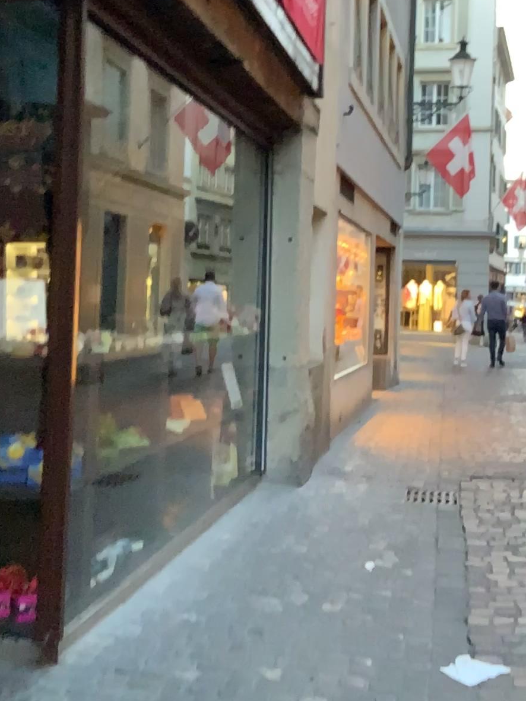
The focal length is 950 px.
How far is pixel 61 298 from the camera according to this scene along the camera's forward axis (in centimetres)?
346

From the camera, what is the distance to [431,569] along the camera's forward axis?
15.9ft

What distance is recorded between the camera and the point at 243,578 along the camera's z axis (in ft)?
15.3

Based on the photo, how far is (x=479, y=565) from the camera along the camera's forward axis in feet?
16.2

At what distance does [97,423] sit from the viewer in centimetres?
456

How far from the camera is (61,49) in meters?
3.39

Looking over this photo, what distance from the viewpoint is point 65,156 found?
11.2 feet

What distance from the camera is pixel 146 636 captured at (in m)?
3.86

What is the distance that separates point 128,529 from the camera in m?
4.76
